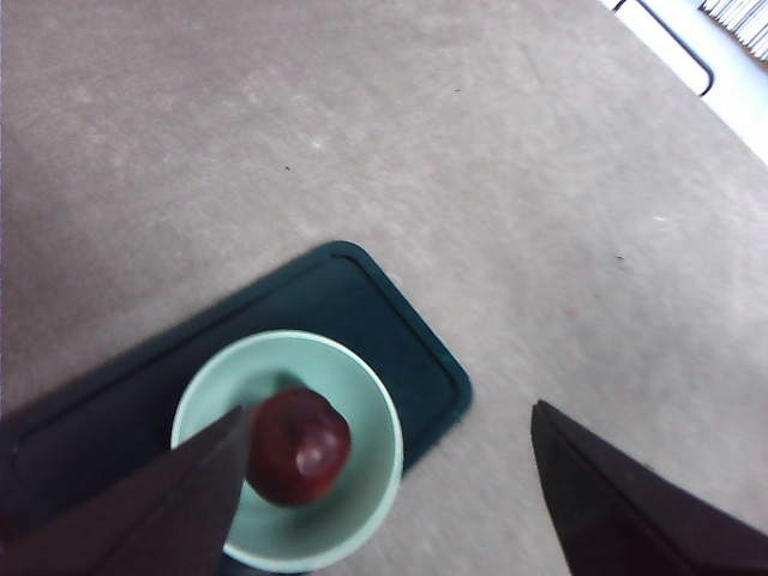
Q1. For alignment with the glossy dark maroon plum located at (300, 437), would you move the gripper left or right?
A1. left

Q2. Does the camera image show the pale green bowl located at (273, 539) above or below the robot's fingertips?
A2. below

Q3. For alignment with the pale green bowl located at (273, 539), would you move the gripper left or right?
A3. left

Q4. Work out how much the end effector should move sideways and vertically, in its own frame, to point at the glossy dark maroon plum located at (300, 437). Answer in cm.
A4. left 5.0, down 10.5

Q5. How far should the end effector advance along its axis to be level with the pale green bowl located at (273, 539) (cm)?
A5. 11.9

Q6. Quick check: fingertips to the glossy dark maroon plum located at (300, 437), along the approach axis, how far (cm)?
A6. 14.0

